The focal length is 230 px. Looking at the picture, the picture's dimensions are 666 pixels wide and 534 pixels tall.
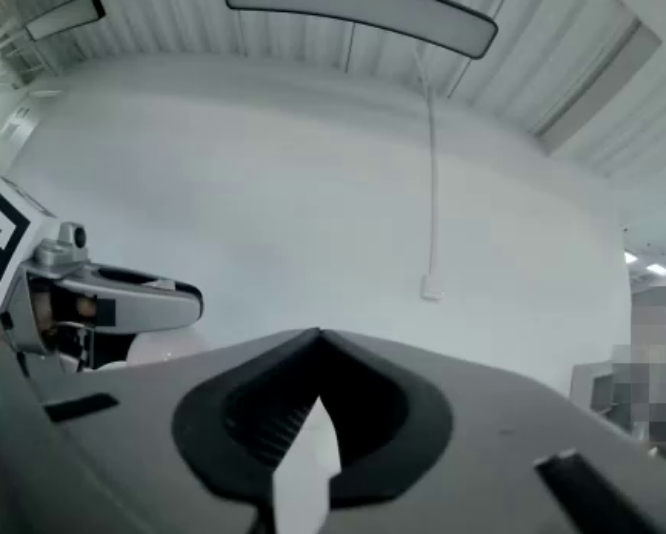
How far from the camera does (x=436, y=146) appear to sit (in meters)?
1.11

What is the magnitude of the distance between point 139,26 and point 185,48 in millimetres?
471

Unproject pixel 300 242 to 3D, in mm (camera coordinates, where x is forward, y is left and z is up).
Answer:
(915, 128, 96)

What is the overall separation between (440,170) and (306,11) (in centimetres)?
99.2

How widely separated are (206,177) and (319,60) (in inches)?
42.64

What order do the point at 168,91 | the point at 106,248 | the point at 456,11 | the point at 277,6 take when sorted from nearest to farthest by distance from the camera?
the point at 456,11 → the point at 277,6 → the point at 106,248 → the point at 168,91

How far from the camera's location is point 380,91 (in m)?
1.15

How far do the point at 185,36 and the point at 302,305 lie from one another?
200.4 cm

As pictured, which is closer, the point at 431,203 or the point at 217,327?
the point at 217,327

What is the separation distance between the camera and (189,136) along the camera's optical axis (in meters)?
0.94

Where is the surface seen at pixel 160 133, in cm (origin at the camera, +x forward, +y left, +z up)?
(92.1, 93.8, 67.6)

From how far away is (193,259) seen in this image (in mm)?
847

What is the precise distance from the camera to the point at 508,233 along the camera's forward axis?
3.491 feet

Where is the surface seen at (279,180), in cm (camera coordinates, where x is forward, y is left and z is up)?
(95.4, 23.9, 37.4)

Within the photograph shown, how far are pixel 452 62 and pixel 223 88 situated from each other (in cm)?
142.2

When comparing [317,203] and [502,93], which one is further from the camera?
[502,93]

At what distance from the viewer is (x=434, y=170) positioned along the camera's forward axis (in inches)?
42.22

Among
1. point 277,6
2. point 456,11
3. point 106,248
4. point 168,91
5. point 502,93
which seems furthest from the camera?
point 502,93

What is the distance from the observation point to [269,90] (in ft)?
3.46

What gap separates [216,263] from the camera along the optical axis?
0.86 m

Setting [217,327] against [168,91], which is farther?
[168,91]

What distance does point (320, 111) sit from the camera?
1.06m

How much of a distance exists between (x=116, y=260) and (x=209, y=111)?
2.967 ft
